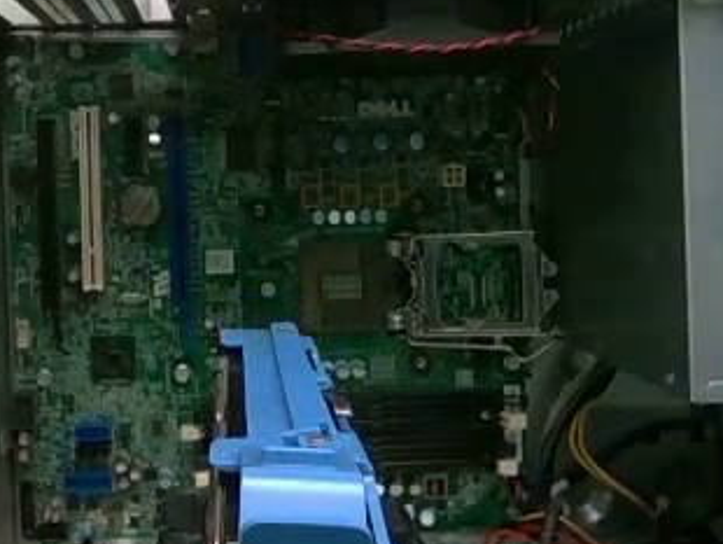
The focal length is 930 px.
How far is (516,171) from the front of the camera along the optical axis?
45.0 centimetres

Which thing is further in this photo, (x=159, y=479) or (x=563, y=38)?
(x=159, y=479)

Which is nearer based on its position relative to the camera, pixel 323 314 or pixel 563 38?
pixel 563 38

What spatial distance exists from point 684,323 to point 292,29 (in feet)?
0.528

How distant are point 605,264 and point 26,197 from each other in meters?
0.255

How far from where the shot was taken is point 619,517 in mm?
483

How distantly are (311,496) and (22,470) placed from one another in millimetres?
346

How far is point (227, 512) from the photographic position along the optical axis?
136mm

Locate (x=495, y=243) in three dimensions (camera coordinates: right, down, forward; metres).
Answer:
(0.062, -0.014, 0.448)

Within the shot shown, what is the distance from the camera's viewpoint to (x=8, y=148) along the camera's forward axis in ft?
1.351

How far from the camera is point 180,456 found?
440mm

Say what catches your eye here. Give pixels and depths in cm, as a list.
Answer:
- blue carrier (295,521): 12.1 cm

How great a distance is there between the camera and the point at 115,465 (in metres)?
0.434

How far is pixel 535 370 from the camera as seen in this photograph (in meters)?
0.472

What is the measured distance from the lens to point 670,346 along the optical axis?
33.4 cm

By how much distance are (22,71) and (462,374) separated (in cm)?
25.4

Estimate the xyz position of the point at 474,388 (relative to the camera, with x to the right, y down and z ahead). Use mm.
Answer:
(52, 54, 457)

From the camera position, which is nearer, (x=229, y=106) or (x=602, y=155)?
(x=602, y=155)
